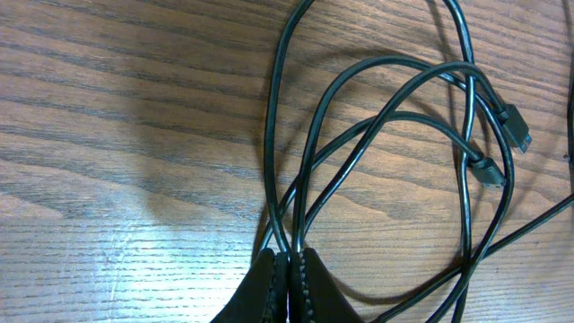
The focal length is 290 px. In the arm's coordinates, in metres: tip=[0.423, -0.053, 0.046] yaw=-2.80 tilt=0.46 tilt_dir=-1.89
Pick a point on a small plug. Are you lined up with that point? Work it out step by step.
Small plug: at (515, 126)
Where the gripper would land: (255, 218)
Error right in the image ~ 0.155 m
Error up in the image ~ 0.049 m
Image right, in the arm's axes = (cos(yaw), sin(yaw)) = (cos(-2.80), sin(-2.80)) = (-0.942, -0.335)
Image up, in the arm's axes = (-sin(yaw), cos(yaw)) = (0.335, -0.942)
Move = error right * image right + error up * image up = 0.155 * (-0.942, -0.335) + 0.049 * (0.335, -0.942) = (-0.130, -0.098) m
Goal = tip + move = (0.423, -0.053) + (-0.130, -0.098) = (0.293, -0.151) m
Distance to move = sqrt((-0.130)**2 + (-0.098)**2) = 0.163 m
Lined up (within 0.02 m)? 0.163 >= 0.02, so no
